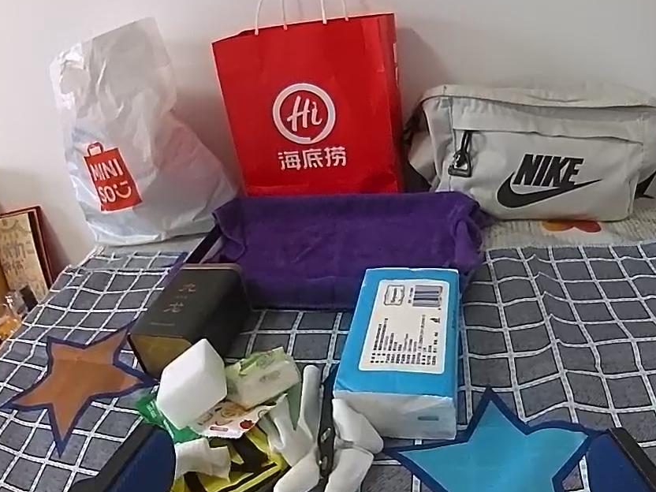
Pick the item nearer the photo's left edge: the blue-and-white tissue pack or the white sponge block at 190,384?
the white sponge block

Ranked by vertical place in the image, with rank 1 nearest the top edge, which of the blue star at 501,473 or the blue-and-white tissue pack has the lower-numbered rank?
the blue-and-white tissue pack

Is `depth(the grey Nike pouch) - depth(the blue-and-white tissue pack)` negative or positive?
positive

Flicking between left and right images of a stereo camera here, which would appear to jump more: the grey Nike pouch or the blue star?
the blue star

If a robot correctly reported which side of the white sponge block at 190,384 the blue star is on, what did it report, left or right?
right

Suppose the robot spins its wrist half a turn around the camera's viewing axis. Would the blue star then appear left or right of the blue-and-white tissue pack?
left

